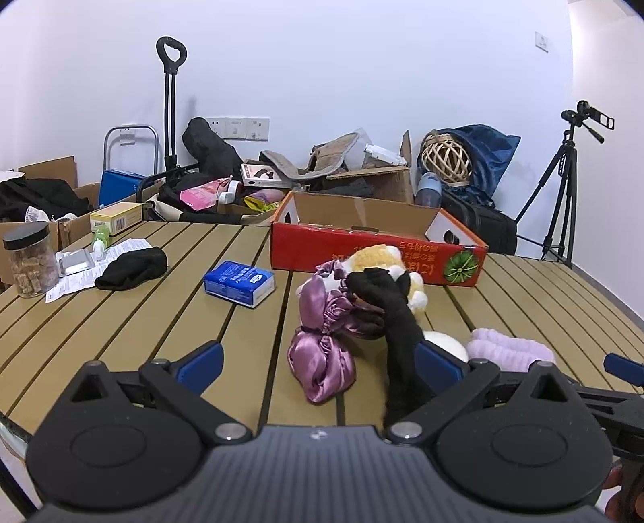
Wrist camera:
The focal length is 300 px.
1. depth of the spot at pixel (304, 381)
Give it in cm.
23.0cm or so.
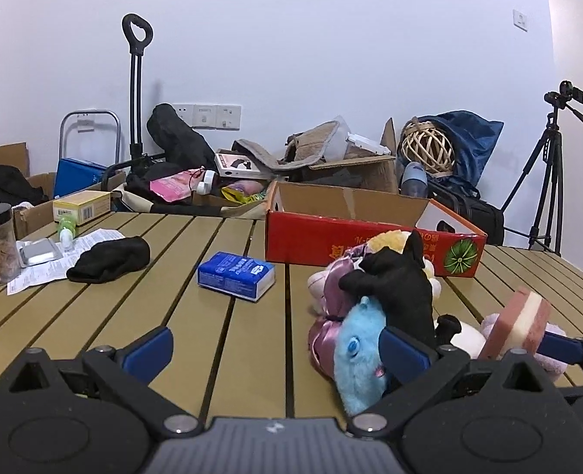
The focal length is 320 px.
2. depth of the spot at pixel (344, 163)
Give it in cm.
72.0cm or so.
